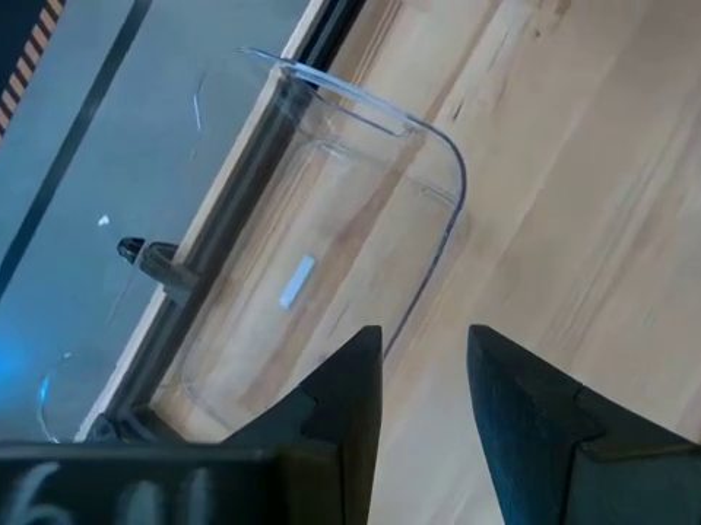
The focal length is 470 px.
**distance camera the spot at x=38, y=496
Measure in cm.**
Roughly 3.8cm.

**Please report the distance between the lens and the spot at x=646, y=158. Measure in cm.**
Roughly 27.8cm.

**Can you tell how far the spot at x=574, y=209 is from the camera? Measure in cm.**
Roughly 29.0cm.

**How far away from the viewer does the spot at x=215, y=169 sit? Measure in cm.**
Roughly 37.4cm.

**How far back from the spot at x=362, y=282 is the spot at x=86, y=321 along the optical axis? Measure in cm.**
Roughly 127.8cm.

